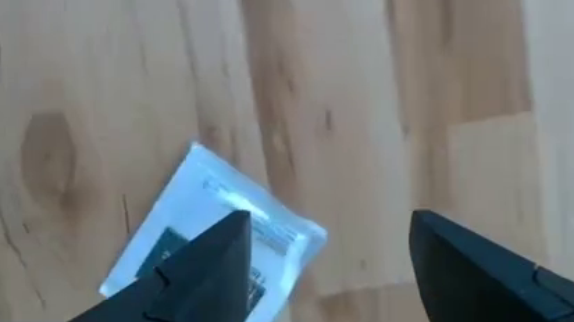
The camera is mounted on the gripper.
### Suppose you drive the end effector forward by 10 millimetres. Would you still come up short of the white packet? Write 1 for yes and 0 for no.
1

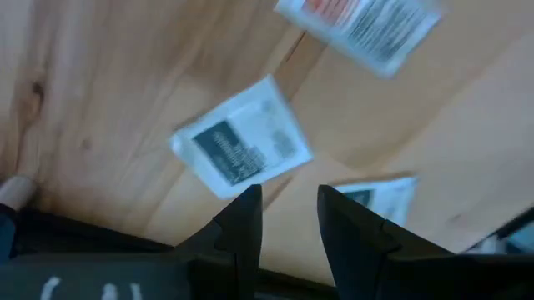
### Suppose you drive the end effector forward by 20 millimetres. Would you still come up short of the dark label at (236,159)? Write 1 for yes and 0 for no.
1

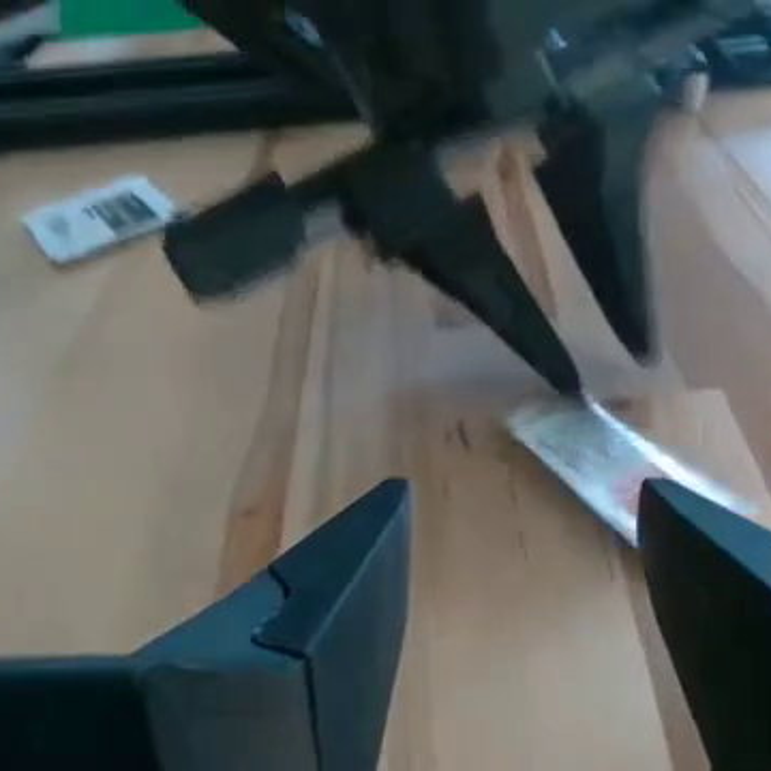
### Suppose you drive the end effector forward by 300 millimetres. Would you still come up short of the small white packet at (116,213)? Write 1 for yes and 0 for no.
0

